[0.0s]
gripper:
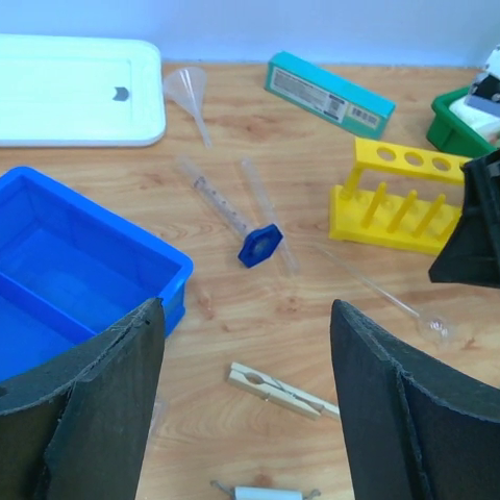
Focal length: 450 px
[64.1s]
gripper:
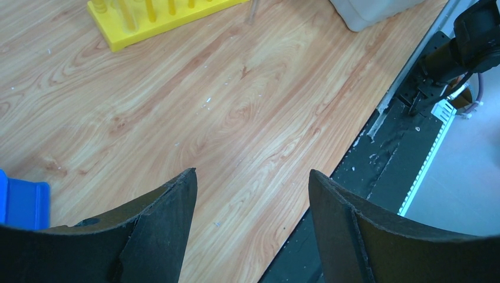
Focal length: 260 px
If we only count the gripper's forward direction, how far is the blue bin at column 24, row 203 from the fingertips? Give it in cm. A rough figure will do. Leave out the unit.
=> 3
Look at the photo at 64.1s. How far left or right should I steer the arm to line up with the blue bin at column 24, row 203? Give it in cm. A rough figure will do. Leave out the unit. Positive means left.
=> 23
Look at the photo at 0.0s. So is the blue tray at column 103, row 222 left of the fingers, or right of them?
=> left
